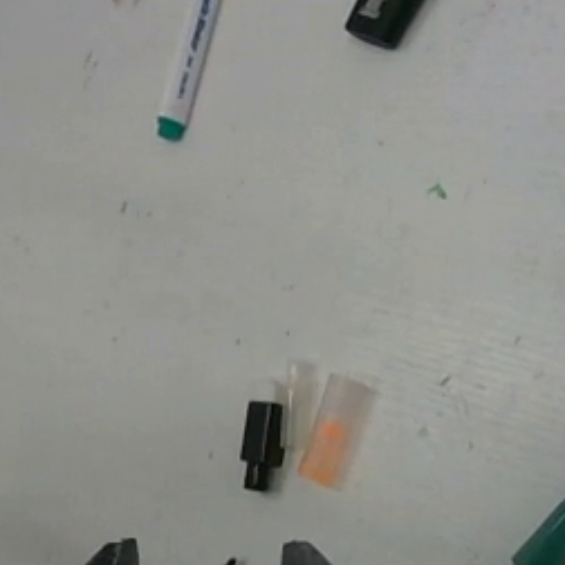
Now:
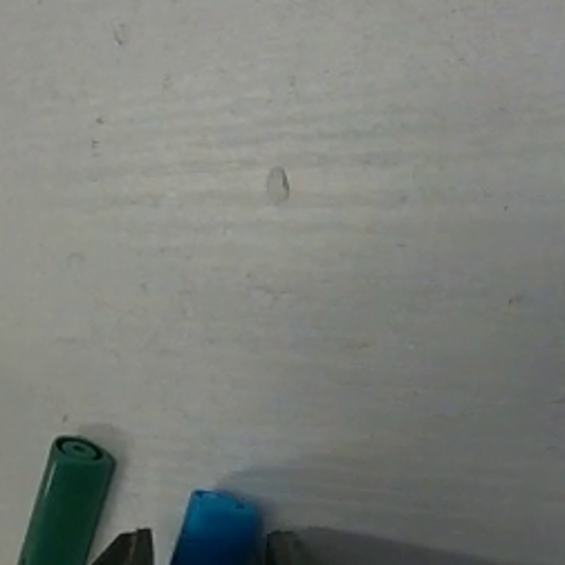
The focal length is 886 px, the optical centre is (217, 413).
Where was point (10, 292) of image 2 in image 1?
[562, 388]
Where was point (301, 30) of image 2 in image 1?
out of view
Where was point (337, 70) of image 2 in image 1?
out of view
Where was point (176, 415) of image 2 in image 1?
out of view
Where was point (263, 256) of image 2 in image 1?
out of view
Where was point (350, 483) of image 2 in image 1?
out of view
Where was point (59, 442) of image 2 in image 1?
out of view
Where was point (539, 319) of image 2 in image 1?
out of view
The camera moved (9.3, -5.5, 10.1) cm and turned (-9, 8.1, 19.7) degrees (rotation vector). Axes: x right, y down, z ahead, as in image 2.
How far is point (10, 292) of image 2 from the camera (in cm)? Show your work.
Match in image 1: (562, 388)
Lens distortion: small
Corrected for the turn = (562, 388) rotated by (9, -8.1, -19.7) degrees = (382, 160)
Shift in x = 382 - 10 = 372 px
Pixels from centre = 382 - 217 = 165 px
Depth = (focal length * move right - pixels from centre * move ahead) / shift = (886 * 9.3 - 165 * 10.1) / 372 = (8239.8 - 1666.5) / 372 = 6573.3 / 372 = 17.7 cm
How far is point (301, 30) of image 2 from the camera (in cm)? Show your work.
Match in image 1: out of view, so can't triangulate
Depth ≈ 13.7 cm
